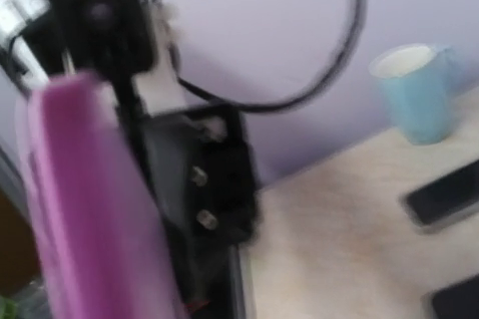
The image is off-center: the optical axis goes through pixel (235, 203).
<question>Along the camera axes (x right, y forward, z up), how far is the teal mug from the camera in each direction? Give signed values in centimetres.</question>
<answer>(21.1, 57.9, 15.2)</answer>
